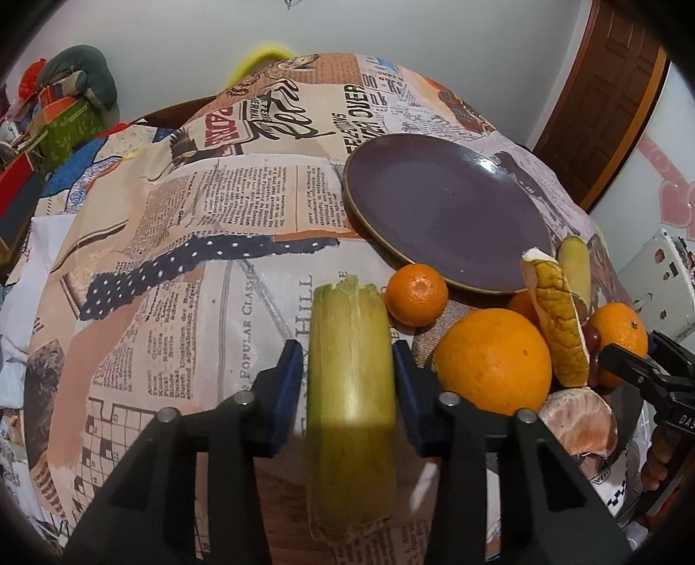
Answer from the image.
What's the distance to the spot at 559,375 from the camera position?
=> 4.1 inches
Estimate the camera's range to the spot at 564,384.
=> 4.2 inches
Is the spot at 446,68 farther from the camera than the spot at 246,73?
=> yep
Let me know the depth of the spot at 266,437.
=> 2.5 inches
